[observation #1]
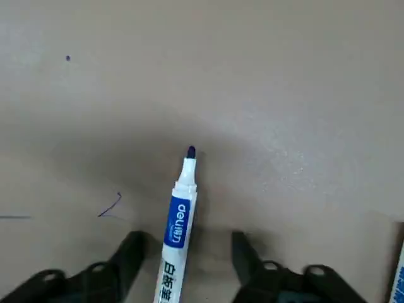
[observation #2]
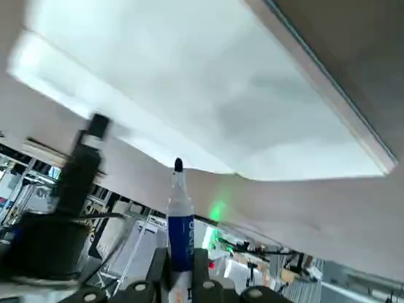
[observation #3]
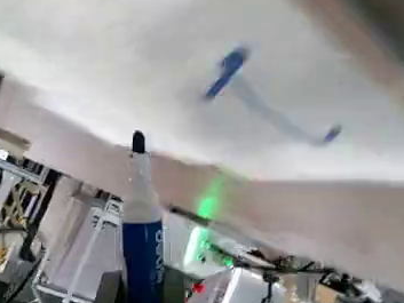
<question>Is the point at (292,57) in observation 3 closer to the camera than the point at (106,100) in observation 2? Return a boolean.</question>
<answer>True</answer>
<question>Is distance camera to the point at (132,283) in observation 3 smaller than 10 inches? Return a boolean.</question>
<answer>True</answer>
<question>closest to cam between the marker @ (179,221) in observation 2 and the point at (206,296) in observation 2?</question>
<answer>The point at (206,296) in observation 2</answer>
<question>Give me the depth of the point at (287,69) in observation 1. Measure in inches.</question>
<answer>5.9 inches</answer>
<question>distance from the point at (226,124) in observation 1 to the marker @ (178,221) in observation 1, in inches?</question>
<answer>2.5 inches</answer>
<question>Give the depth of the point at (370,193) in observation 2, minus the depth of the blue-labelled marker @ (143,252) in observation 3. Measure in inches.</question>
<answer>4.0 inches</answer>
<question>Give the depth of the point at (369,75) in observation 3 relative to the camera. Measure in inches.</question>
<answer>4.5 inches</answer>
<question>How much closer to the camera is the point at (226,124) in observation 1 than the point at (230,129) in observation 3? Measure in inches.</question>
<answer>1.6 inches</answer>
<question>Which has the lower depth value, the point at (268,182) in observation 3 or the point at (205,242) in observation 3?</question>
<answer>The point at (268,182) in observation 3</answer>
